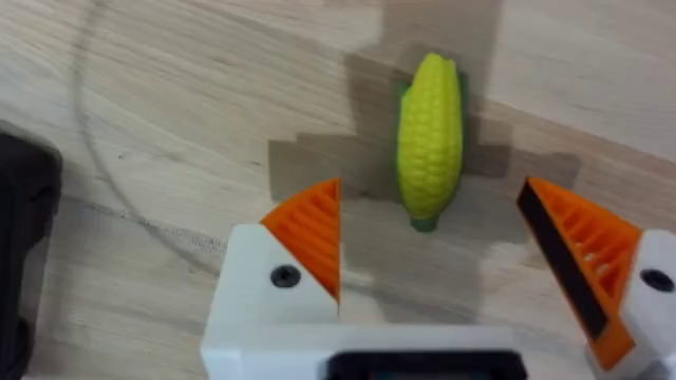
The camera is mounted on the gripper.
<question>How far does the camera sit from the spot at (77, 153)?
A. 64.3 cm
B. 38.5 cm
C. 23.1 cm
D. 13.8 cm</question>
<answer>C.</answer>
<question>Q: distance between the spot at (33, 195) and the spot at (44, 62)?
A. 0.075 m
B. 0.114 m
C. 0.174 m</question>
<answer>A.</answer>
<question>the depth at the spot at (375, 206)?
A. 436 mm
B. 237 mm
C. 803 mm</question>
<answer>B.</answer>
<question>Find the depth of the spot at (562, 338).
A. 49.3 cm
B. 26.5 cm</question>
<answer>B.</answer>
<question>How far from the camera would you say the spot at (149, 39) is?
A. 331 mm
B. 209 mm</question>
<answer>B.</answer>
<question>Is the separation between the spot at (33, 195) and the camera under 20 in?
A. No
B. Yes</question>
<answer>B.</answer>
